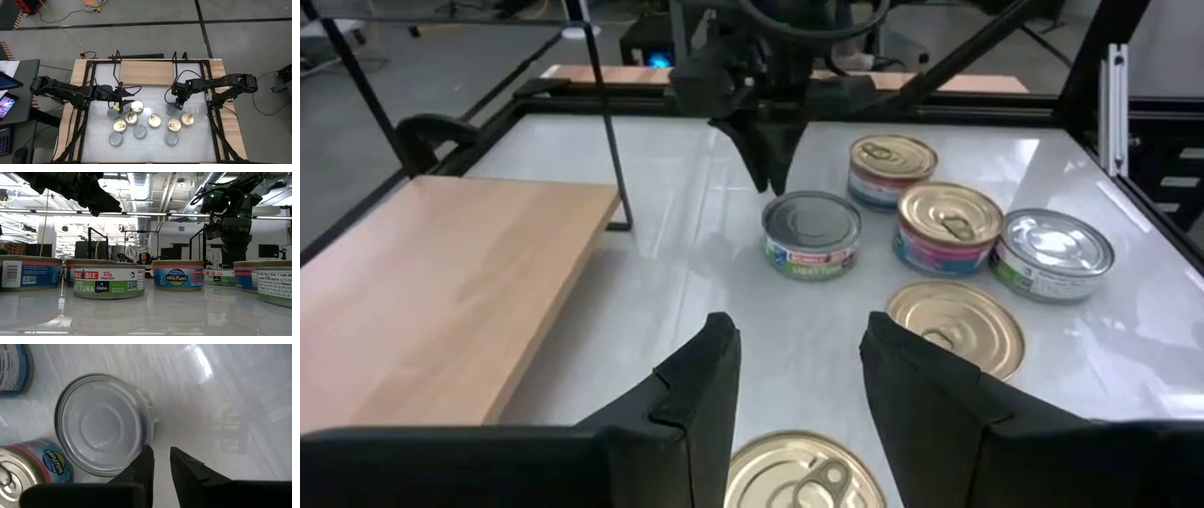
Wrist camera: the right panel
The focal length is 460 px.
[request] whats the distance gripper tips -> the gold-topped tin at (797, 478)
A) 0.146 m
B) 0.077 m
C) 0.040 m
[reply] A
